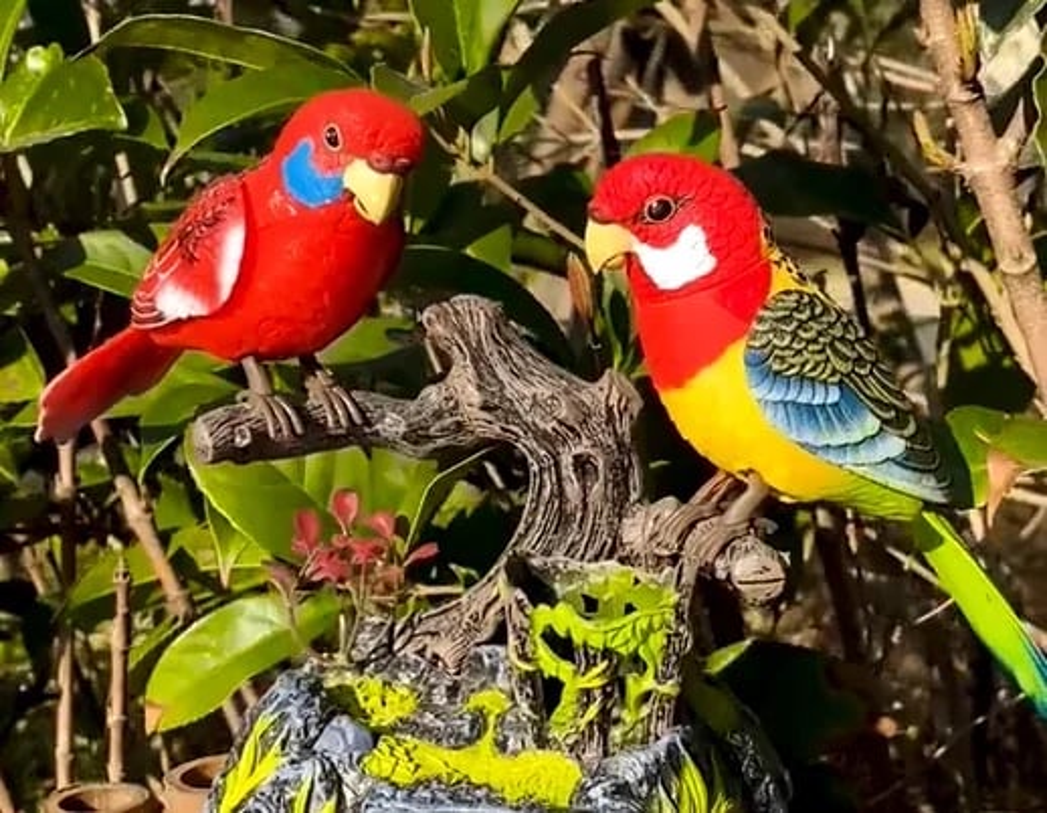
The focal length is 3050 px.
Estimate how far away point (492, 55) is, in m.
1.021
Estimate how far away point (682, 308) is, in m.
0.906
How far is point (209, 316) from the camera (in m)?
0.939
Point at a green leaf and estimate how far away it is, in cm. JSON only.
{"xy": [213, 41], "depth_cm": 101.8}
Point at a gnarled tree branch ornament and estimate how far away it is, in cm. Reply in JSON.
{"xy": [552, 454], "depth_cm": 92.0}
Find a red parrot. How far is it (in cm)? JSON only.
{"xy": [263, 267], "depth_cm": 92.8}
